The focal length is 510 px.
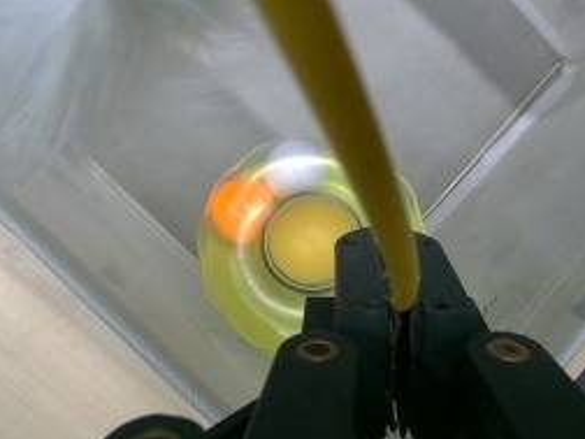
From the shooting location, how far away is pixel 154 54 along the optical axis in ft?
1.054

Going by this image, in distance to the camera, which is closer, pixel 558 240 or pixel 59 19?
pixel 558 240

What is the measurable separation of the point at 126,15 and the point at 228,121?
0.088 m

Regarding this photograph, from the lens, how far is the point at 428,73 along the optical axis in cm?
32.8

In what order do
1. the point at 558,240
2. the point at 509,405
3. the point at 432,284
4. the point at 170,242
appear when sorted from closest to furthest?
the point at 509,405, the point at 432,284, the point at 558,240, the point at 170,242

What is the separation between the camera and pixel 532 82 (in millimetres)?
330

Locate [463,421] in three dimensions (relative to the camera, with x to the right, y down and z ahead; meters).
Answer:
(0.026, 0.031, 0.074)

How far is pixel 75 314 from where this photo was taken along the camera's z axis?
1.059 ft

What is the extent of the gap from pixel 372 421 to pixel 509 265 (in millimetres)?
142

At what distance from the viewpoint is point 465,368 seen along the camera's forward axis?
7.1cm

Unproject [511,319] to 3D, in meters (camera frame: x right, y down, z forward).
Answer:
(0.077, 0.035, 0.169)

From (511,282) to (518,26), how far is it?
0.218 meters

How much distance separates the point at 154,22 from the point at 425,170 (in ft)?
0.634

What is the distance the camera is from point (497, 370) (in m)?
0.065

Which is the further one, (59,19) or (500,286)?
(59,19)

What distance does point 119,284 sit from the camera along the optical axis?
0.173 m

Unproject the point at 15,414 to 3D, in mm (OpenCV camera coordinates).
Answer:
(-170, 121, 321)

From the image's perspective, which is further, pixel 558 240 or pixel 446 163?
pixel 446 163

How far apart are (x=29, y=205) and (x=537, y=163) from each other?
0.968ft

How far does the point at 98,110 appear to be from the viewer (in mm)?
321

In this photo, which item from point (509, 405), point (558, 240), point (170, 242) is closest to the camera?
point (509, 405)

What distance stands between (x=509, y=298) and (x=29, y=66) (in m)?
0.302

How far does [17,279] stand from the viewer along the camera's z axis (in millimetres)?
322
